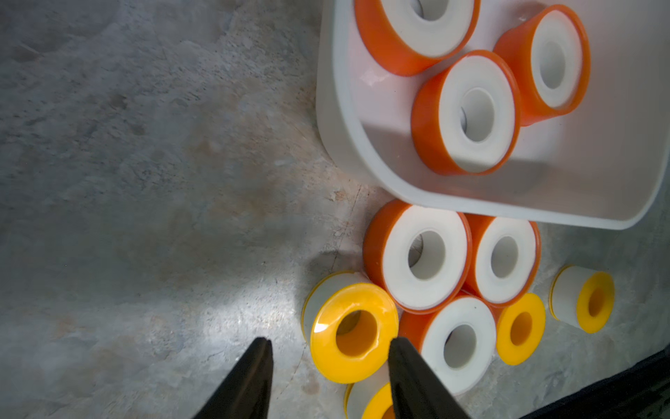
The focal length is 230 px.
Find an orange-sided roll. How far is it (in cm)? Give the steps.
Position in the image: (545, 51)
Opposite edges: (531, 19), (566, 113)
Span in pixels = √((566 - 531)² + (113 - 19)²) = 100 px
Real span ≈ 6.8 cm
Distance = focal length × real span / span in pixels = 230 × 6.8 / 100 = 15.6 cm
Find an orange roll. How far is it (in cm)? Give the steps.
Position in the image: (466, 112)
Opposite edges: (411, 113), (519, 112)
Span in pixels = √((519 - 411)² + (113 - 112)²) = 108 px
Real span ≈ 7.6 cm
Distance = focal length × real span / span in pixels = 230 × 7.6 / 108 = 16.2 cm
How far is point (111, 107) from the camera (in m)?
0.112
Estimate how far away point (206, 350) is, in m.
0.139
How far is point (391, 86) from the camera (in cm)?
15.9
